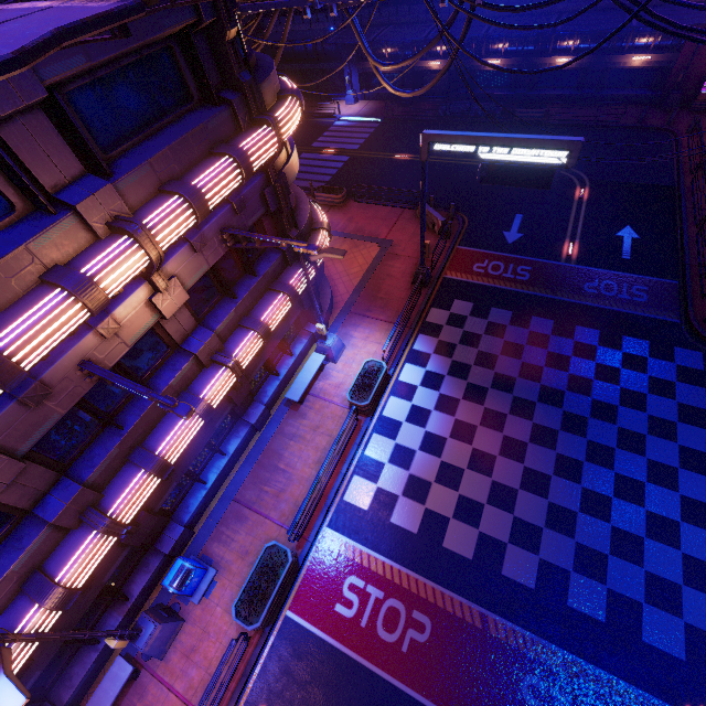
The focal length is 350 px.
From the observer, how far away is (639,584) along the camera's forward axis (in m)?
10.2

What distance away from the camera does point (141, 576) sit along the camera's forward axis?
11.3 metres

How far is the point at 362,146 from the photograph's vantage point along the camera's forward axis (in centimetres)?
2983

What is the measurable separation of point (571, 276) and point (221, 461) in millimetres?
18407

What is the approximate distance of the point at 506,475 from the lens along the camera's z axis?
12508 mm

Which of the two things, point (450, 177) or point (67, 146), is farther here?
point (450, 177)

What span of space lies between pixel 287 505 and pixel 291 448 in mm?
2161

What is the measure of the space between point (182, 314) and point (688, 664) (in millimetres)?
16464

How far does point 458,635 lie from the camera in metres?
10.1

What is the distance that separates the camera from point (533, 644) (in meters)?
9.77

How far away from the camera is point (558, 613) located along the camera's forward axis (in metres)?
10.1

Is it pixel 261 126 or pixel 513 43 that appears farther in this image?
pixel 513 43

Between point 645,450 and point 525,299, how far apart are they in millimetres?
7973

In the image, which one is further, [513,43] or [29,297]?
[513,43]

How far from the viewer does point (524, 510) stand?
38.7 feet

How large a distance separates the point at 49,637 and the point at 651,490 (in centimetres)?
1692

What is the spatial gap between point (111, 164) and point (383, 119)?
31095mm

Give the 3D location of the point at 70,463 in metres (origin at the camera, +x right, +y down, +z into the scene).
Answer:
(-6.89, 2.70, 8.59)

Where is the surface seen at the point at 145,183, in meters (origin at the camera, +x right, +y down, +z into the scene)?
(-4.63, -3.77, 7.86)

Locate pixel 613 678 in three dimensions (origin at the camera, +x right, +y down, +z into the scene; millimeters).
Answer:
(6773, 8462, 9164)

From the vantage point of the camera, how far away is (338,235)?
22.2 meters

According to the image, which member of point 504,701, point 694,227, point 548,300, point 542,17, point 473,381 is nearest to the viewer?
point 504,701

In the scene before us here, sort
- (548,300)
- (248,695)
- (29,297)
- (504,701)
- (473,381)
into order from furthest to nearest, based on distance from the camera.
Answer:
(548,300)
(473,381)
(248,695)
(504,701)
(29,297)
